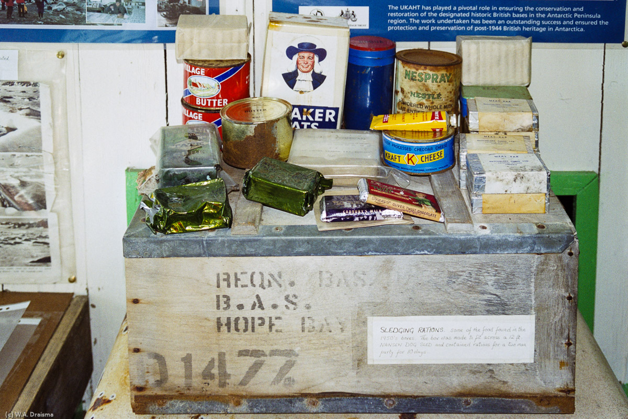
Work out how far the wooden crate at <352, 306> is from the quaker oats box at <307, 67>. (in m) Answer: 0.39 meters.
Give me the depth of the quaker oats box. (in m) Answer: 1.40 meters.
Which is closer to where the photo was taken from, the wooden crate or the blue tin with red lid at <368, 80>? Answer: The wooden crate.
Could you estimate how far the green foil wrapped block at <188, 208> is from the camera in m? Answer: 1.16 meters.
How do the handwritten label card at <451, 339> and point <582, 117> compare, which is closer to the camera? Answer: The handwritten label card at <451, 339>.
Distance of point <222, 251> from the lens in m? Answer: 1.17 meters.
